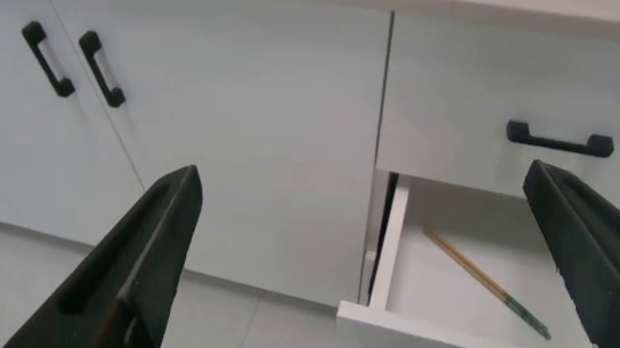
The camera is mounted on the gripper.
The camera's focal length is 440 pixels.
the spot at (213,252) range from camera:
78.2 centimeters.
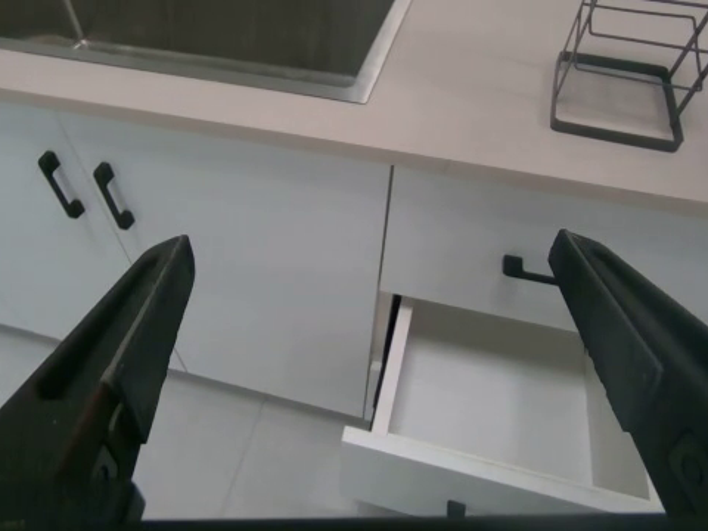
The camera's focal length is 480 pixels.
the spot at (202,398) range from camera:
100.2 centimeters.
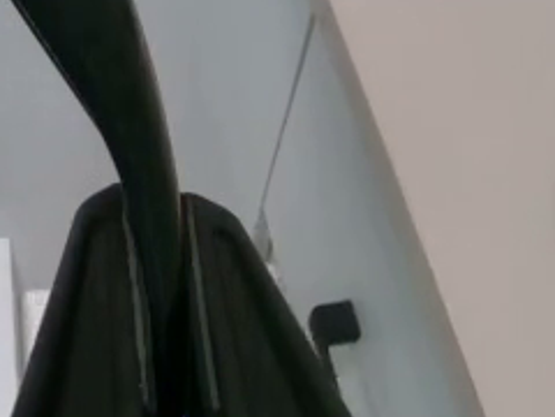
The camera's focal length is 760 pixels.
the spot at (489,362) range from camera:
26.1 centimeters.
